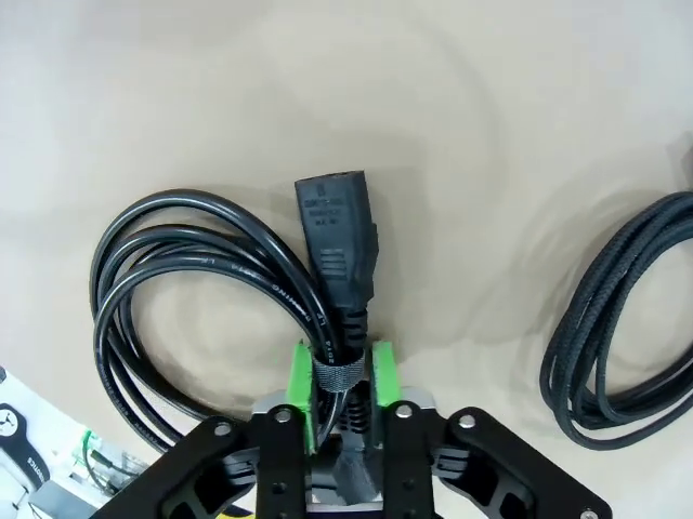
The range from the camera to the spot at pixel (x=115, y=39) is 115 millimeters.
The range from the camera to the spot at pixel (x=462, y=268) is 139 millimeters.
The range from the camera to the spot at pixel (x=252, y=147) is 130 millimeters.
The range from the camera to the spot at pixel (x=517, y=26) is 101 millimeters.
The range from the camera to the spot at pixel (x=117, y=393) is 152 millimeters.
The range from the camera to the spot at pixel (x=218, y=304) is 159 millimeters.
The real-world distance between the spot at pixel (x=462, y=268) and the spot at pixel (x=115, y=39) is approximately 161 millimeters.
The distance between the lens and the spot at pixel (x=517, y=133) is 117 millimeters.
